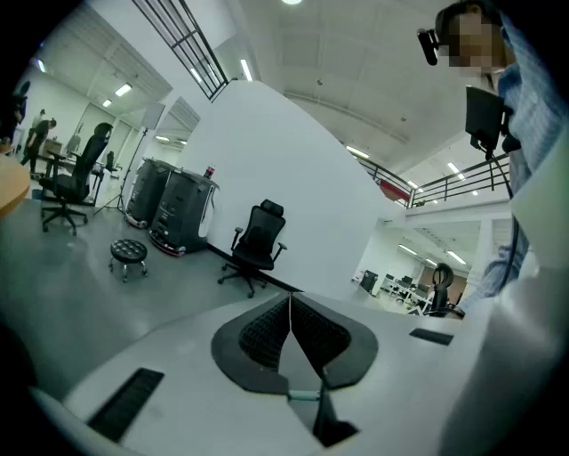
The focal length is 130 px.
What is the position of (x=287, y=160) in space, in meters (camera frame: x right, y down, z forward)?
(0.007, -1.079, 2.007)

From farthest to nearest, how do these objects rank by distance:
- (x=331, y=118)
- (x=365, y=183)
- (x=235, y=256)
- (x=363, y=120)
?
(x=331, y=118) → (x=363, y=120) → (x=365, y=183) → (x=235, y=256)

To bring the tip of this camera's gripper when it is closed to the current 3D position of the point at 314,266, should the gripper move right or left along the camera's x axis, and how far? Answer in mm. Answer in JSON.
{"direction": "right", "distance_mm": 406}

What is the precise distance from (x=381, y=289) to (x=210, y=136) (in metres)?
9.049

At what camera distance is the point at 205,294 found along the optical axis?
3.733 feet

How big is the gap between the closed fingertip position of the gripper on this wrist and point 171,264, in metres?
1.797

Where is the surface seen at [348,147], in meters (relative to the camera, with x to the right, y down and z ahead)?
(3.206, -4.214, 6.014)

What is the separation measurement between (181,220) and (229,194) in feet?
2.767

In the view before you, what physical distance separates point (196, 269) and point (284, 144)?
2247mm

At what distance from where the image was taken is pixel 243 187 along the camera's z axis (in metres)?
2.010

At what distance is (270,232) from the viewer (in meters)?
1.927

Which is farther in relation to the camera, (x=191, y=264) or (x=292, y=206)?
(x=292, y=206)

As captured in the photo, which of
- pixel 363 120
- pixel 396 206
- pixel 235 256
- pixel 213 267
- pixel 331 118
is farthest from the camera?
pixel 331 118

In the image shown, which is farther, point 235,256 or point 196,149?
point 196,149

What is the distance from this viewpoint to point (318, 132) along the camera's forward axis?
2.007m

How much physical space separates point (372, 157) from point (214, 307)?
869.5 centimetres

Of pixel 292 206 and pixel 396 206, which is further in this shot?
pixel 396 206

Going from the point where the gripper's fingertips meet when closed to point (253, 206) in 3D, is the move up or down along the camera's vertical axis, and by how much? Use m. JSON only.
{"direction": "up", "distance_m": 0.376}

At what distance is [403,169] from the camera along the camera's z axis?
5.003m

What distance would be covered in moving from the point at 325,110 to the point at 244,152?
5.716 m

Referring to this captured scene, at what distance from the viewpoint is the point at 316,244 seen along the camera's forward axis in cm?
199.3

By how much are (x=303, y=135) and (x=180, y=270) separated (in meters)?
2.632

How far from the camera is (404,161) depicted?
501.2 cm

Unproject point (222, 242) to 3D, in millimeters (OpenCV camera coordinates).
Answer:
(-1025, 227, 2012)

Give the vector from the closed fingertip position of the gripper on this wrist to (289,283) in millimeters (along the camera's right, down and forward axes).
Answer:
(26, 800, 1879)

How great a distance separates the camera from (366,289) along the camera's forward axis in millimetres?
4457

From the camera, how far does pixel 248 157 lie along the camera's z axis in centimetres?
201.4
